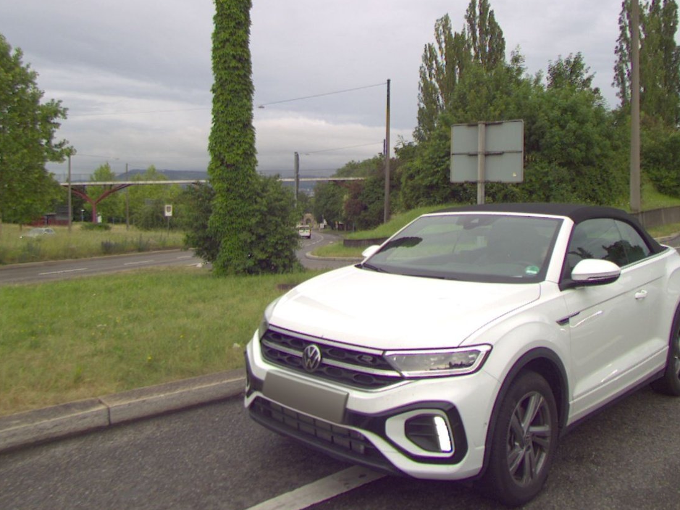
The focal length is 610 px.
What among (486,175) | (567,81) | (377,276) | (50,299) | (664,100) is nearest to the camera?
(377,276)

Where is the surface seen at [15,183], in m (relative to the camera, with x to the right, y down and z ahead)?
(-15.75, -3.31, 28.79)

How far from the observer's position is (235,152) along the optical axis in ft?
50.7

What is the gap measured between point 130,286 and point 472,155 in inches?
363

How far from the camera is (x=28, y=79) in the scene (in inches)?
1178

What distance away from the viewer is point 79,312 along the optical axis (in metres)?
8.50

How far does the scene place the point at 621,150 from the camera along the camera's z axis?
35990 millimetres

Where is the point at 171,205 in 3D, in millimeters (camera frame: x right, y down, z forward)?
(-15599, -4379, 55738)

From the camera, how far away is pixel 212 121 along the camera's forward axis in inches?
618

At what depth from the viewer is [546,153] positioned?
35100mm

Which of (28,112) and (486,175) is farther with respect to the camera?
(28,112)

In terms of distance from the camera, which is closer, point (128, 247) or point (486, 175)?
point (486, 175)

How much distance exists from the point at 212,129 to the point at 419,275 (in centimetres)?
1276

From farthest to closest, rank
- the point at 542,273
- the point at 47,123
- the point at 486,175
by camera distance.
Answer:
1. the point at 47,123
2. the point at 486,175
3. the point at 542,273

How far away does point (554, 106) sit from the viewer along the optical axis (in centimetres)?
3565

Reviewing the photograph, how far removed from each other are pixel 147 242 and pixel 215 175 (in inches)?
993

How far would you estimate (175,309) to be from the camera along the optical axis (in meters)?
8.07

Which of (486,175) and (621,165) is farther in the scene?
(621,165)

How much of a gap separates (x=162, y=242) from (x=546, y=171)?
24.8m

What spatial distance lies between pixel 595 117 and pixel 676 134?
56.7 feet

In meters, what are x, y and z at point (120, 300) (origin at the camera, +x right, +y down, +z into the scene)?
(-3.42, 0.67, 9.43)

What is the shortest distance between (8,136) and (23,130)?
117 cm

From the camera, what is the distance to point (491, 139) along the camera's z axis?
15836 mm
